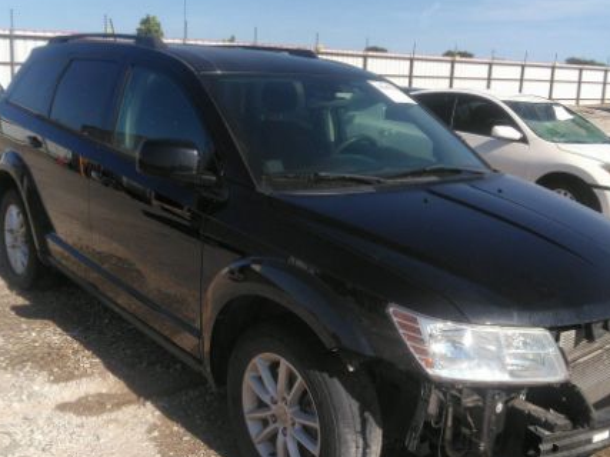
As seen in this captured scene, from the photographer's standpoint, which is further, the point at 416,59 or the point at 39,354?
the point at 416,59

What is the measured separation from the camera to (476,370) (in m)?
2.25

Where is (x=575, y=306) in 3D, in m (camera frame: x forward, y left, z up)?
(2.40, -0.95, -0.27)

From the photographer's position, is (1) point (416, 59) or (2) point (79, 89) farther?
(1) point (416, 59)

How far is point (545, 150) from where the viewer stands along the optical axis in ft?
23.7

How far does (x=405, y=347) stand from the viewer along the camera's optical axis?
2277 mm

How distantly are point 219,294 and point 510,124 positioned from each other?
5.75 metres

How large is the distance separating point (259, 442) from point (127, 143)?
1.74 meters

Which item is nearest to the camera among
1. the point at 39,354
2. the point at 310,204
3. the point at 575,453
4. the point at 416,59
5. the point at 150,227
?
the point at 575,453

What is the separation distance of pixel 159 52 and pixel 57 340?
6.53 feet

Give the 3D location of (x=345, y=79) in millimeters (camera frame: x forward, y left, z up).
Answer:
(3912, -230, 859)

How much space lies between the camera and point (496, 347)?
2268 millimetres

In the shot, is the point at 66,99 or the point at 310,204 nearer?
the point at 310,204

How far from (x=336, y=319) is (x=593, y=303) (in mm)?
924

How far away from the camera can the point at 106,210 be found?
3817mm

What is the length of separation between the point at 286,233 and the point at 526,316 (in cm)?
95

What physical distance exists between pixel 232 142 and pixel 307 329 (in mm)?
958

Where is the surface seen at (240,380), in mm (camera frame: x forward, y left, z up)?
(2940, 276, -654)

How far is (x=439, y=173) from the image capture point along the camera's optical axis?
3.47m

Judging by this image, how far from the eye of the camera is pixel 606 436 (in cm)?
241

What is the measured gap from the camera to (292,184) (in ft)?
9.76

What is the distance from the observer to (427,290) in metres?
2.32

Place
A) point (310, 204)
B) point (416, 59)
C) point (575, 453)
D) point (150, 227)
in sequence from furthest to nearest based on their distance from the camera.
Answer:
point (416, 59) → point (150, 227) → point (310, 204) → point (575, 453)
